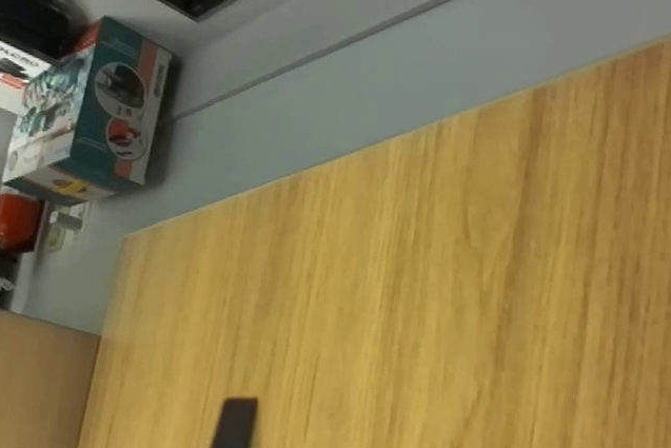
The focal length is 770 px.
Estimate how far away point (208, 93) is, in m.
1.241
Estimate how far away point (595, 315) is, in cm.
22.6
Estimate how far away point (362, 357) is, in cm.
29.5
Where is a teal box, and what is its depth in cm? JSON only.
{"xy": [82, 135], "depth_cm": 119.0}
